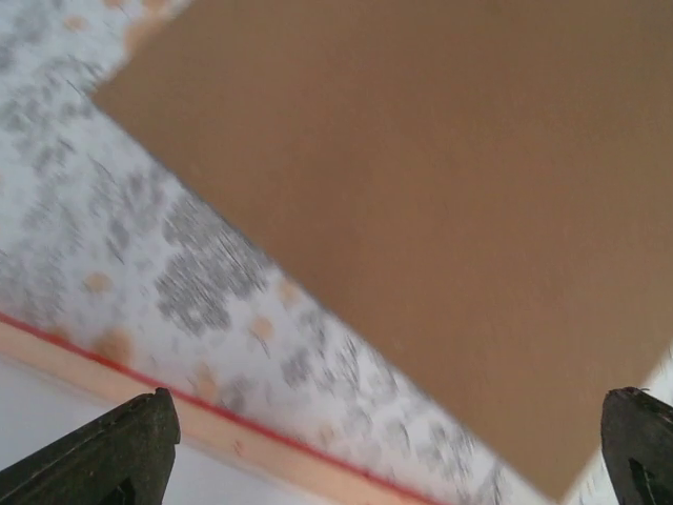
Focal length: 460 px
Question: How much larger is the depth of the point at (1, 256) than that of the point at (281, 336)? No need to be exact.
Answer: about 5 cm

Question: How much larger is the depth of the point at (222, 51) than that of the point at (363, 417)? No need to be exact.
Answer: about 9 cm

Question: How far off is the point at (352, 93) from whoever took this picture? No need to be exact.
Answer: about 31 cm

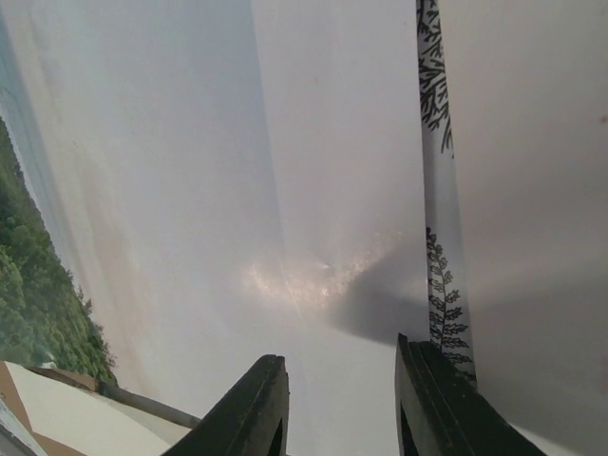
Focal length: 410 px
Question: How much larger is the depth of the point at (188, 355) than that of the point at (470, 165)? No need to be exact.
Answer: about 7 cm

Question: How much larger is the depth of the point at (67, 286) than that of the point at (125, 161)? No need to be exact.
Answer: about 5 cm

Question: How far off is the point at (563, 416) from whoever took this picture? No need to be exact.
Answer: about 8 cm

